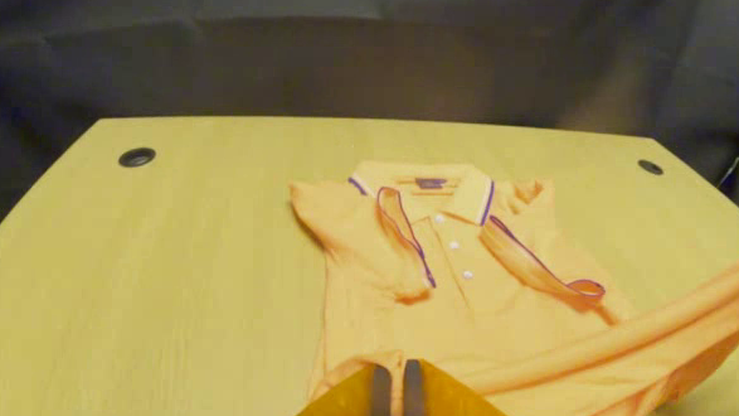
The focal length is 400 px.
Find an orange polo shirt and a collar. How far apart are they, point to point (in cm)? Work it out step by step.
Orange polo shirt: at (463, 289), depth ≈ 36.7 cm
Collar: at (470, 201), depth ≈ 48.3 cm
Difference in the image plane ≈ 9.5 cm
Depth difference = 48.3 − 36.7 = 11.6 cm
Straight-line distance = √(difference in the image plane² + depth difference²) = √(9.5² + 11.6²) = 15.0 cm
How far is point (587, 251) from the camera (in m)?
0.44
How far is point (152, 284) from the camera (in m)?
0.32
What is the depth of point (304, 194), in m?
0.44
